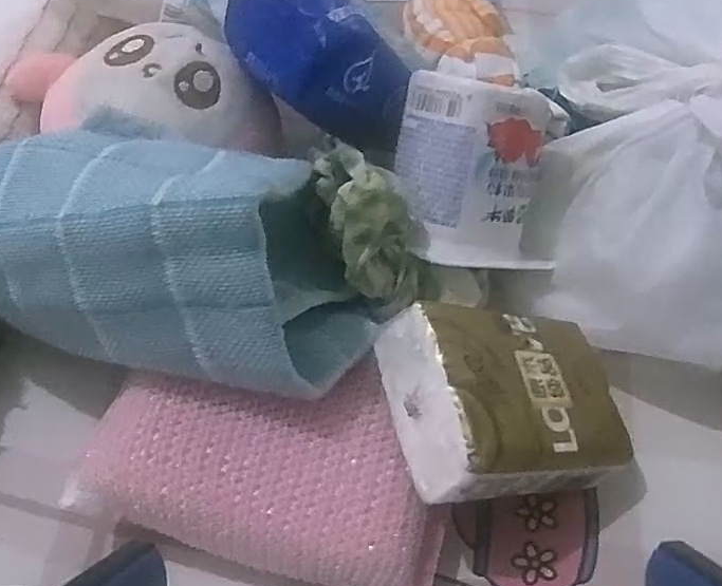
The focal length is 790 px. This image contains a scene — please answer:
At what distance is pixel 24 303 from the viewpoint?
0.778 feet

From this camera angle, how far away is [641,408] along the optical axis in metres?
0.288

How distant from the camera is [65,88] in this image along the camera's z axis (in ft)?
0.963

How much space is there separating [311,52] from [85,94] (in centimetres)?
8.8

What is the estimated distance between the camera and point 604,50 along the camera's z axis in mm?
333

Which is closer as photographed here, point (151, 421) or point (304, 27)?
point (151, 421)

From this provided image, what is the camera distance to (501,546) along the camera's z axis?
24.6cm

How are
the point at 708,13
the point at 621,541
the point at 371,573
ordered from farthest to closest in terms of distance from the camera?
the point at 708,13 → the point at 621,541 → the point at 371,573

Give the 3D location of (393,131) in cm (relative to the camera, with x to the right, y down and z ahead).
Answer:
(1.2, -6.2, 30.0)

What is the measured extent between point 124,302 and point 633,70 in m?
0.233

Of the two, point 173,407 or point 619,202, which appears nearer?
point 173,407

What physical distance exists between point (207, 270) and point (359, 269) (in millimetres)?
61

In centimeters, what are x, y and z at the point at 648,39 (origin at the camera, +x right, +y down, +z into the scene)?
(12.4, -11.4, 32.0)

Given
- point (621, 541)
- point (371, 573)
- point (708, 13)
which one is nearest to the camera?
point (371, 573)

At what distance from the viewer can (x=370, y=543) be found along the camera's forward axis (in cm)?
22.0

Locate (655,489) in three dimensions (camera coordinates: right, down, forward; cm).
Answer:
(10.6, 7.0, 26.5)

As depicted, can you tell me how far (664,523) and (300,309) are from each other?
14.6 cm

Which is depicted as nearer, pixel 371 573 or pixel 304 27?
pixel 371 573

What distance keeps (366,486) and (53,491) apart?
0.109 m

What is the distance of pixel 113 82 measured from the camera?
0.926 ft

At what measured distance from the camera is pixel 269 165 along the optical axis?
23.8 centimetres

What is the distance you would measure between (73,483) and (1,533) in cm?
3.9

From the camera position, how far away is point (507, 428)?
22.5 cm
